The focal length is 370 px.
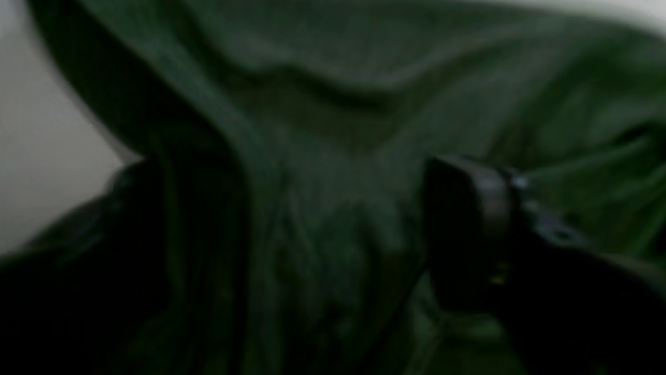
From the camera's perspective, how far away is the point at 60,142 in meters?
0.090

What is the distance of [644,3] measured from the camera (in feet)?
0.707

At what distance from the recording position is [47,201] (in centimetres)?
8.8

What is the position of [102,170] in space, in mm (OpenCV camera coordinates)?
(-60, -4, 91)

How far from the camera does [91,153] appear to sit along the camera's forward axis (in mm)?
92

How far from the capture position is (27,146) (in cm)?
8.7

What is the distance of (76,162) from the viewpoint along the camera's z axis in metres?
0.091

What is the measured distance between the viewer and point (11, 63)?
3.45 inches

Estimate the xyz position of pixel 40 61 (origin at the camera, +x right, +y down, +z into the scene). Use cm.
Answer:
(-7.6, -3.3, 9.1)

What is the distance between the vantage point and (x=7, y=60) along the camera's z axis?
0.088 m

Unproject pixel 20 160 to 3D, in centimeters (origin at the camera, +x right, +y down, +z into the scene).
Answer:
(-7.8, -0.7, 8.6)

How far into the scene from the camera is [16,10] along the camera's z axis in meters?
0.089
